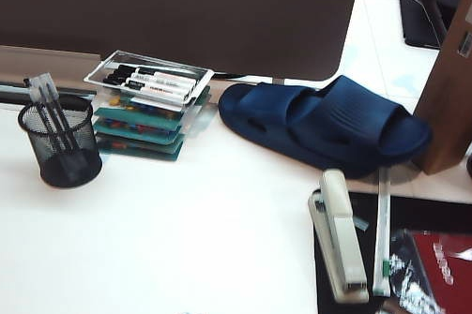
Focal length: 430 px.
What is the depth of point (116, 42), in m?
0.761
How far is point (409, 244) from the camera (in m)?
0.525
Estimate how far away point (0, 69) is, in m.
0.792
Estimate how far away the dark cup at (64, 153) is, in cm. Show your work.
True size: about 10.8 cm
Edges: (53, 108), (72, 186)
Size in the image = sqrt((72 - 53)^2 + (186 - 108)^2) = 80 px
Depth = focal length * true size / size in the image = 430 * 10.8 / 80 = 58.0 cm
